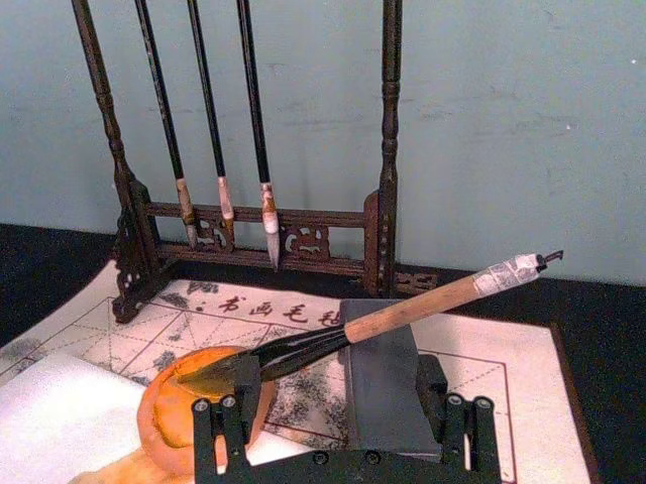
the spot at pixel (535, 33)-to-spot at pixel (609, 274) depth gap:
72 mm
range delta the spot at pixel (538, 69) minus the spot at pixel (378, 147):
-76 mm
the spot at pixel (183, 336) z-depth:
373 mm
